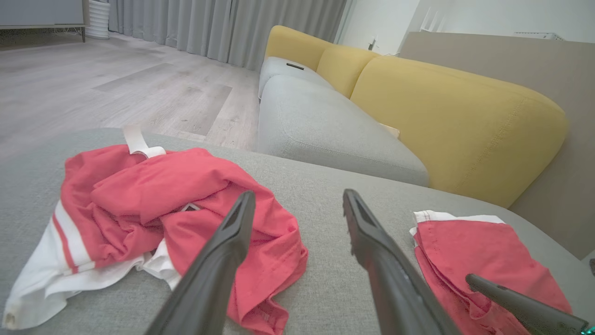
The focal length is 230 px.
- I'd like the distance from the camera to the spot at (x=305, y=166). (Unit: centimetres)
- Maybe 44 centimetres.
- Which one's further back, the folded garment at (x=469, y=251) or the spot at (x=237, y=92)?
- The spot at (x=237, y=92) is further away.
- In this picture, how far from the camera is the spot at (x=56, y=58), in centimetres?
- Roughly 152 centimetres.
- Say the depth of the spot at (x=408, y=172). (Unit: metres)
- 0.75 metres from the camera.
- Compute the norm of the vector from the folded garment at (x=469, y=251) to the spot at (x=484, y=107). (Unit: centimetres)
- About 66 centimetres, straight-line.
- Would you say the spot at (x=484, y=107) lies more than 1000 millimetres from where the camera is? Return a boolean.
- False
